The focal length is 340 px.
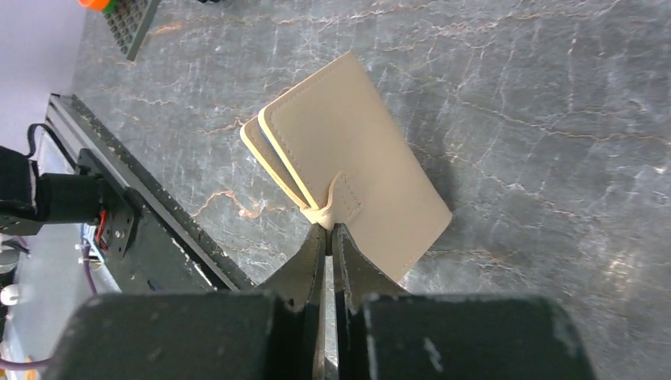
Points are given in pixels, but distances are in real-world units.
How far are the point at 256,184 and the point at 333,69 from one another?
0.518ft

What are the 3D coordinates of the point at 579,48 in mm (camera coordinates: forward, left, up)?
(161, -117, 68)

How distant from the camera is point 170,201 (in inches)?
14.61

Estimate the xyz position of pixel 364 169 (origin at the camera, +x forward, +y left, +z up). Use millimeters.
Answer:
(153, -14, 10)

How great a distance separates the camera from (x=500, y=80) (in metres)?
0.18

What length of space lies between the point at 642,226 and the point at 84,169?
0.57 m

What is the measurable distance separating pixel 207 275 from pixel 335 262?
0.855 feet

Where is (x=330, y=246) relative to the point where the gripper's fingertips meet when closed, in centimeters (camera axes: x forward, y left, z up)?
(-2.5, 0.0, -0.3)

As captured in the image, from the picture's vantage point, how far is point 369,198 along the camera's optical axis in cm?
15.4

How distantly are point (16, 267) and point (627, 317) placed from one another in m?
0.94

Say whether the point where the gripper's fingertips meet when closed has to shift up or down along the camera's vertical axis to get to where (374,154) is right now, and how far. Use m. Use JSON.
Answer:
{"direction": "up", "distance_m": 0.034}

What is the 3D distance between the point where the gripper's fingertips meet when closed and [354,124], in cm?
4.8

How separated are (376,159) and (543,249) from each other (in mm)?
94

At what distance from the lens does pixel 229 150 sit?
0.31 metres

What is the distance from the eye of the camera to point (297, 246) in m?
0.26

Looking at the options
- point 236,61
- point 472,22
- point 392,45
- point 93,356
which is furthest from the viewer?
point 236,61

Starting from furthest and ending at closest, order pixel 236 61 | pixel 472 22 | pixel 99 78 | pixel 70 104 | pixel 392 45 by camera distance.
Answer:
pixel 70 104 → pixel 99 78 → pixel 236 61 → pixel 392 45 → pixel 472 22

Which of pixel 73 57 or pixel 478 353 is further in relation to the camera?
pixel 73 57

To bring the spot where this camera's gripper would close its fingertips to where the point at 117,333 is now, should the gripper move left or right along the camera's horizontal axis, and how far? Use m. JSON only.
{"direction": "left", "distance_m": 0.019}

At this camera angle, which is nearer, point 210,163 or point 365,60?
point 365,60

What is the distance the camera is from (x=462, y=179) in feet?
0.62

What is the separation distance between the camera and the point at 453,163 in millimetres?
193

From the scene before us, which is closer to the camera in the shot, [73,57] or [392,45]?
[392,45]

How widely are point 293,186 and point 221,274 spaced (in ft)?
0.73

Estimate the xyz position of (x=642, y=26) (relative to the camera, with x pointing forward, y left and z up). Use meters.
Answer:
(0.148, -0.135, 0.072)

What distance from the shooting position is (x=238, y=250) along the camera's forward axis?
0.978 ft

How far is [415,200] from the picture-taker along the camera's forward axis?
0.562 ft
